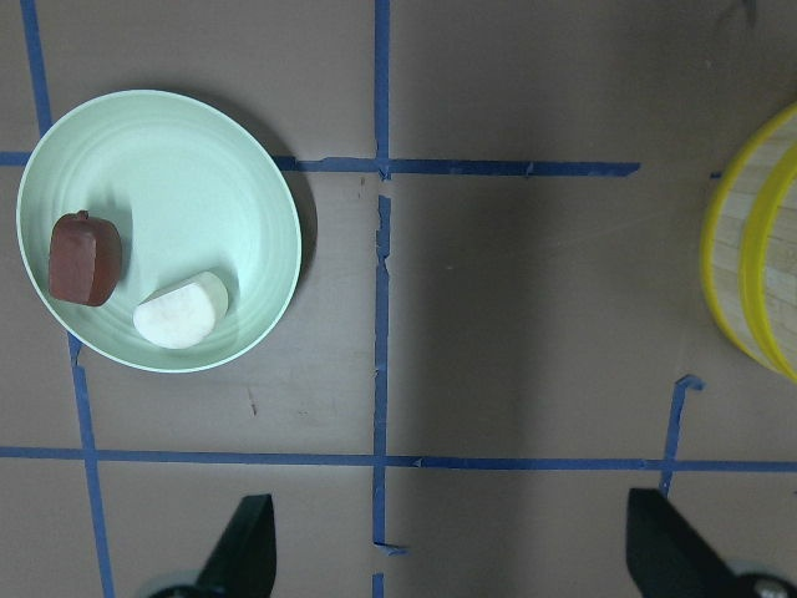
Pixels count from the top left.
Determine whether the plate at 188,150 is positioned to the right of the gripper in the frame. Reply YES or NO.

NO.

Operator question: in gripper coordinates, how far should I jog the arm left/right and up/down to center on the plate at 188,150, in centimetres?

16.5 centimetres left / 13.5 centimetres up.

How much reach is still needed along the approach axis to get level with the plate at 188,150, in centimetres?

26.4 centimetres.

